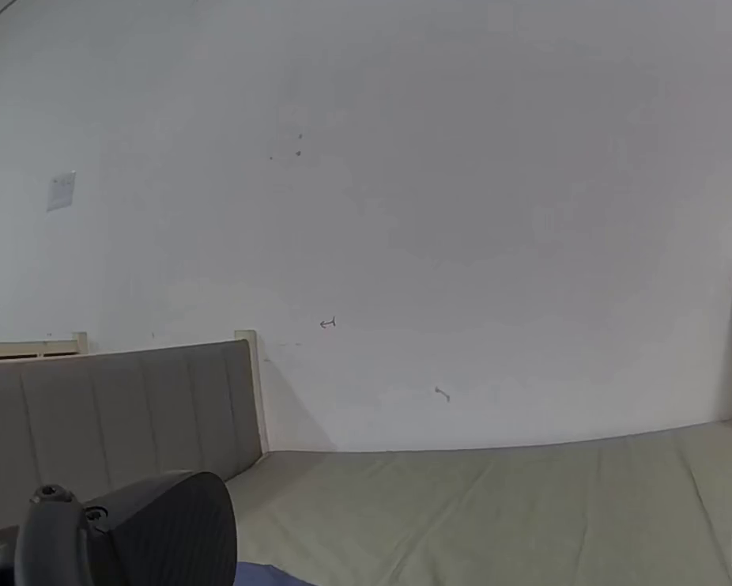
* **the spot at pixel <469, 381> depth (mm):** 1247
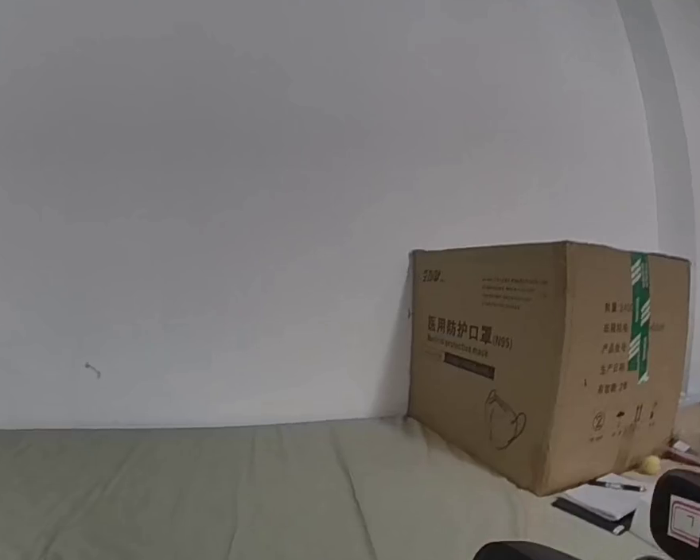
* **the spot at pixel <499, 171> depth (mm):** 1522
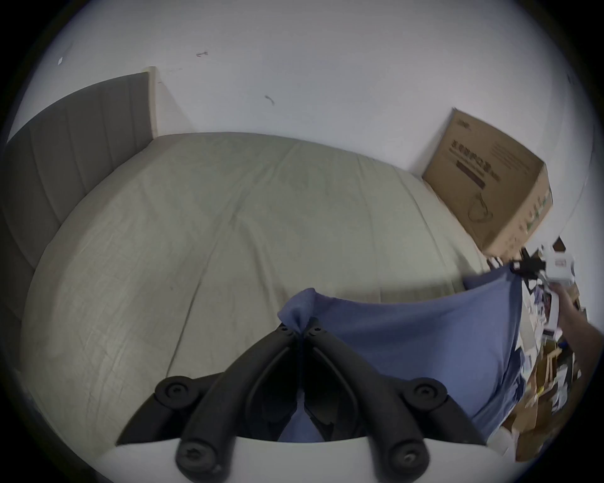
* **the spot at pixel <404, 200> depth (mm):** 548
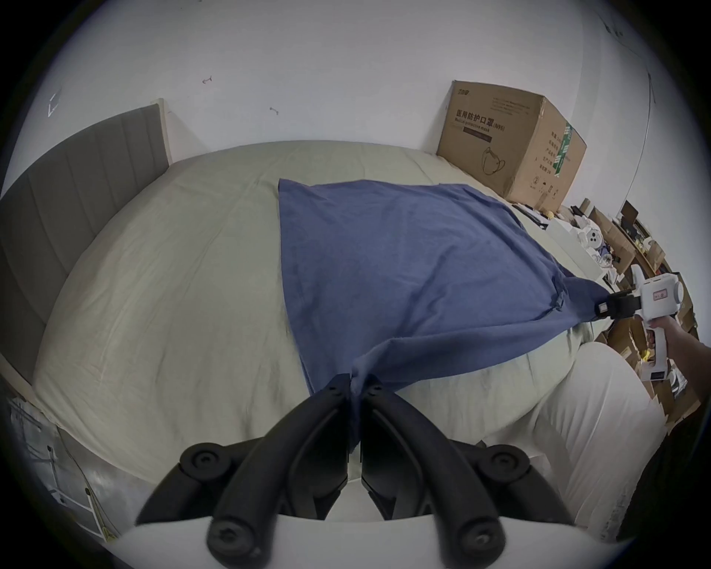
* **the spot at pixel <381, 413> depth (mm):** 73
